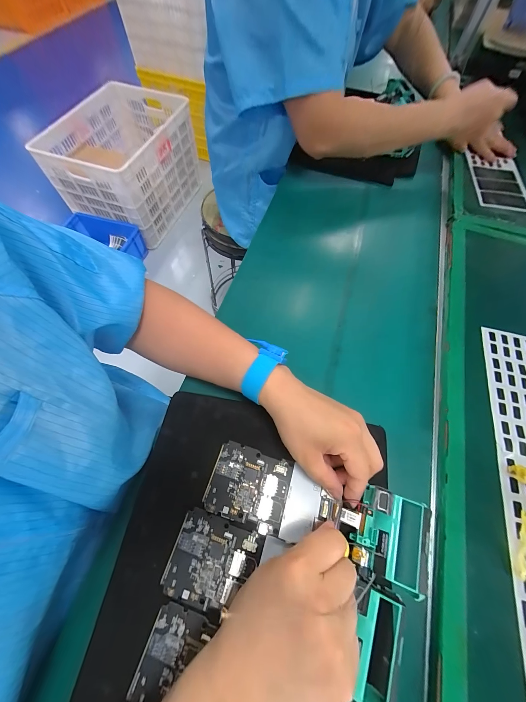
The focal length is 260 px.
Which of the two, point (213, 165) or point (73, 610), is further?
point (213, 165)

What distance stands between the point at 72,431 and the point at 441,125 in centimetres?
60.2

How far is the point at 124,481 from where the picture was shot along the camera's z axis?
0.223 meters

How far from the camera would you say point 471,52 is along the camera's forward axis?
54.0cm

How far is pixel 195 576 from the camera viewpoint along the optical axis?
0.224 meters

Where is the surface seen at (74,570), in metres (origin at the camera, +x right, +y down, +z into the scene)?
(-0.168, 0.195, 0.227)

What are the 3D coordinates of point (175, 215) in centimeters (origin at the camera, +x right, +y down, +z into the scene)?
(-47.8, -73.8, 139.3)

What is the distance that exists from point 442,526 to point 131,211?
1421mm

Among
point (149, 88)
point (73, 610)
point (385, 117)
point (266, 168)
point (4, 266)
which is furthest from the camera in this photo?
point (149, 88)

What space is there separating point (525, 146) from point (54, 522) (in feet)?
3.010

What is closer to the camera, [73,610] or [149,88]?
[73,610]

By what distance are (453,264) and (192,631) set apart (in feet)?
1.689

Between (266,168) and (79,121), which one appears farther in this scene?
(79,121)

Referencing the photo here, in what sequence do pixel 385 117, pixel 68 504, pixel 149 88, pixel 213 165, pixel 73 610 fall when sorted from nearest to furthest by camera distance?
pixel 68 504 < pixel 73 610 < pixel 385 117 < pixel 213 165 < pixel 149 88

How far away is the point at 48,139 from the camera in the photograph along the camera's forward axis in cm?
107.2

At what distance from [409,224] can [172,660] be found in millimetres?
620

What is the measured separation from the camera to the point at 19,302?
0.162 meters

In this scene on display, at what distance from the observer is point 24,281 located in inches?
6.44

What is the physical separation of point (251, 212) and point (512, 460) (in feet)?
2.025

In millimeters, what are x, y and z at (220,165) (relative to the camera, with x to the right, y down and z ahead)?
(-98, -422, 582)

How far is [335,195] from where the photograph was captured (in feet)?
1.441

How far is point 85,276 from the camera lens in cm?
22.4

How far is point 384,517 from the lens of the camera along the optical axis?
21.8cm
